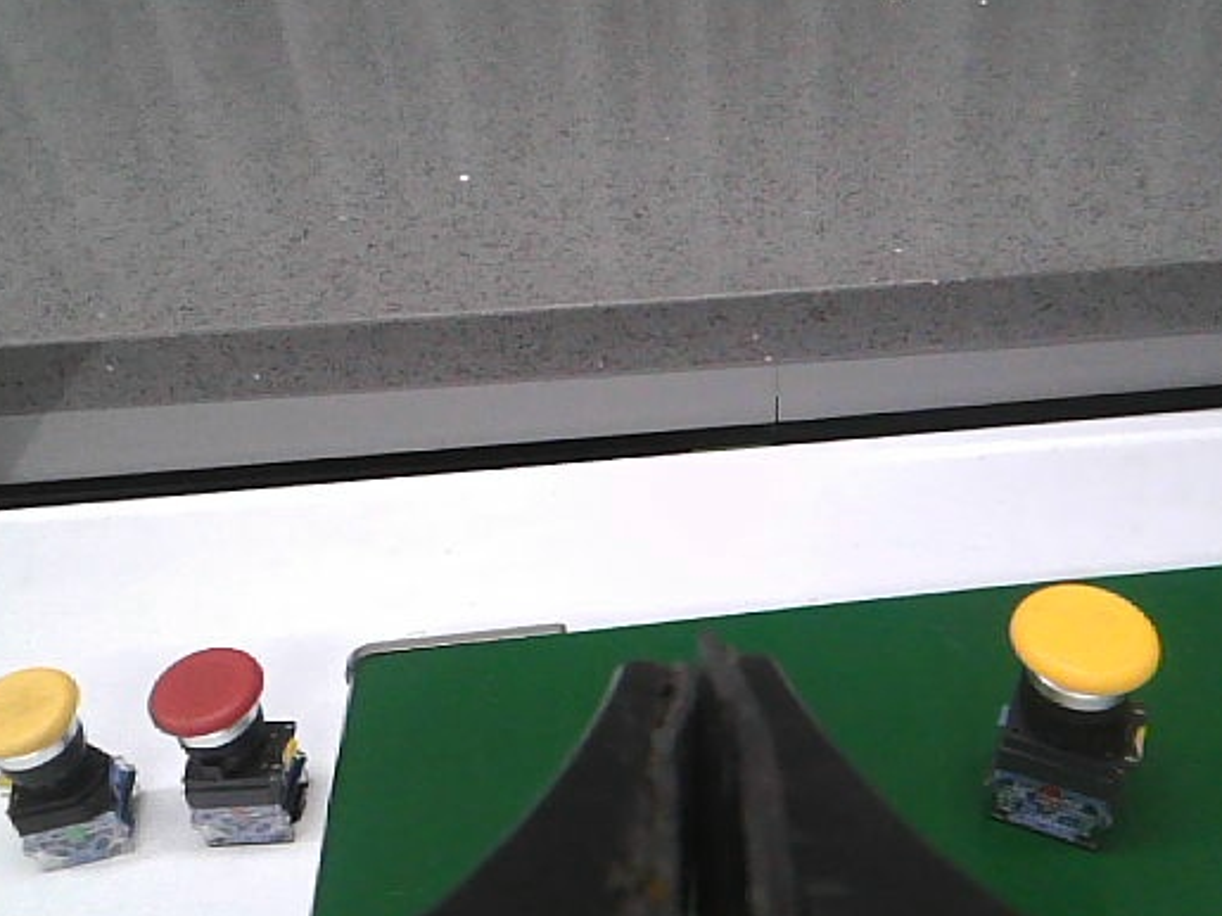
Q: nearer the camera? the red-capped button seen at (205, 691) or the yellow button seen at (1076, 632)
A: The yellow button.
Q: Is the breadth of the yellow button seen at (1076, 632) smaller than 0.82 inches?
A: No.
